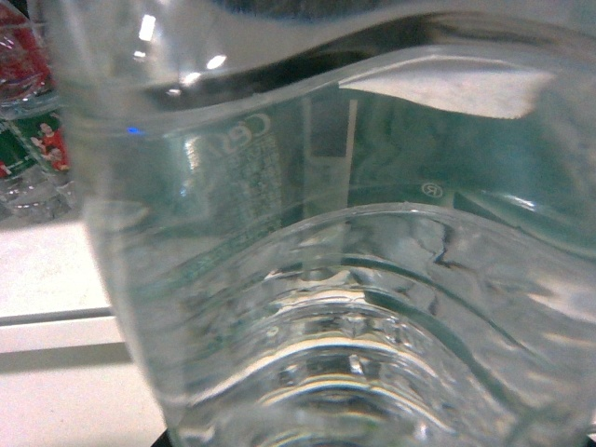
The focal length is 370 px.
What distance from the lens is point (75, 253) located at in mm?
359

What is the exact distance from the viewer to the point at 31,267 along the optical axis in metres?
0.35

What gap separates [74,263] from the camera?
1.148 feet

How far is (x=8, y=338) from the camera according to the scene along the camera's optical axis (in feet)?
1.01

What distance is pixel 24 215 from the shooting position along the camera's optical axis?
0.37 metres

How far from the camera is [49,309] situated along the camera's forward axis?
317 mm

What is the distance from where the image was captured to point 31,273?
0.35m

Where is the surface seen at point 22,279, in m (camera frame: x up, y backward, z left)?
(-0.045, -0.344, 0.264)

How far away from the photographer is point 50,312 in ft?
1.03

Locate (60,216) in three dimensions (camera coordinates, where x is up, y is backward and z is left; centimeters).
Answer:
(1.5, -37.2, 24.7)

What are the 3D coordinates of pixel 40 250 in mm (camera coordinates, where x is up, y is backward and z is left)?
(-18, -370, 266)

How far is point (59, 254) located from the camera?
0.36 meters
